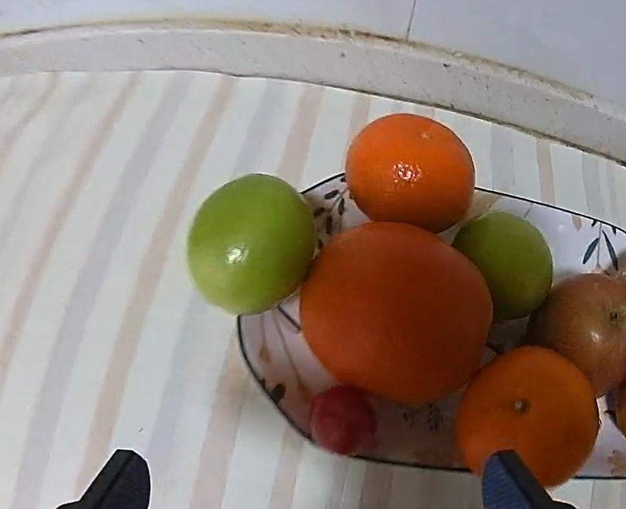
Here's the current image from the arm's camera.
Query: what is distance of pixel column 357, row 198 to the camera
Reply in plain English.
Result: About 22.4 centimeters.
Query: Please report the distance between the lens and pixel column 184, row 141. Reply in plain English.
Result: Roughly 30.9 centimeters.
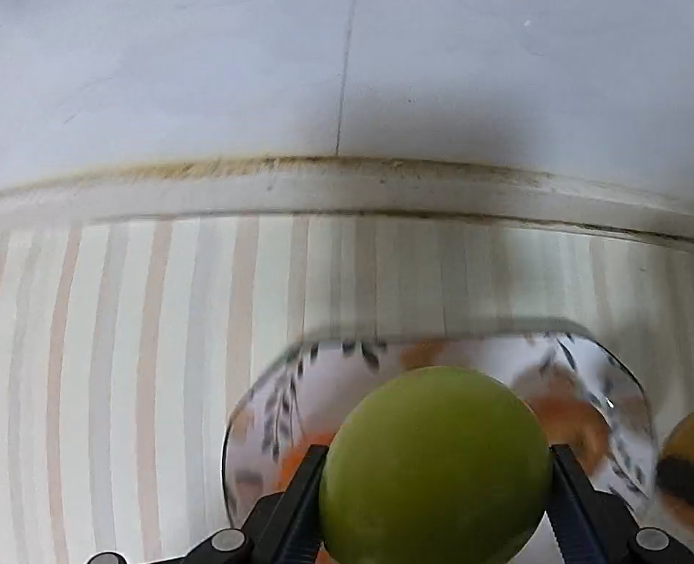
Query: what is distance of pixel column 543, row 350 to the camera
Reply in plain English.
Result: About 26.8 centimeters.
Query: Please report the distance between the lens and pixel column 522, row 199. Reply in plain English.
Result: Roughly 29.6 centimeters.
